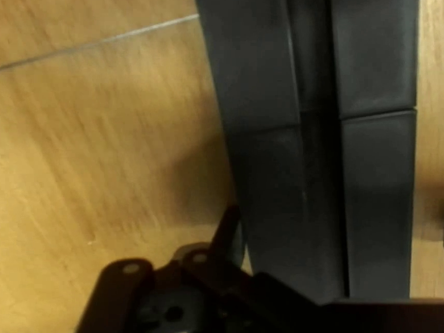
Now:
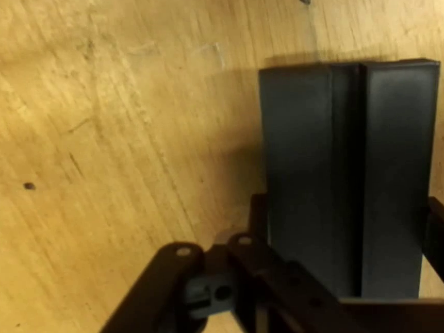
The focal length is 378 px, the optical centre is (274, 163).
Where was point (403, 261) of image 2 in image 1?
moved
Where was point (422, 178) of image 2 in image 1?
moved
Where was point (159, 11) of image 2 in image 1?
out of view
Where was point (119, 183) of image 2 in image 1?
out of view
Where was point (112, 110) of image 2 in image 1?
out of view
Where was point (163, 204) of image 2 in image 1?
out of view
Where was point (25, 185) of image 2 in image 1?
out of view
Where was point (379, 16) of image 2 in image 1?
out of view
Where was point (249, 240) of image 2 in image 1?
on the gripper
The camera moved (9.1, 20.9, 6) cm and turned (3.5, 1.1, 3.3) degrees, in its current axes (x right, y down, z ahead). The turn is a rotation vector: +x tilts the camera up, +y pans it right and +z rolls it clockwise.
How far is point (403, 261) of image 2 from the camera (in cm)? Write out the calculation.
Match in image 1: it moved, so can't triangulate
Estimated depth ≈ 15.5 cm
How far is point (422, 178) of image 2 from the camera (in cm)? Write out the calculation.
Match in image 1: it moved, so can't triangulate
Estimated depth ≈ 14.5 cm
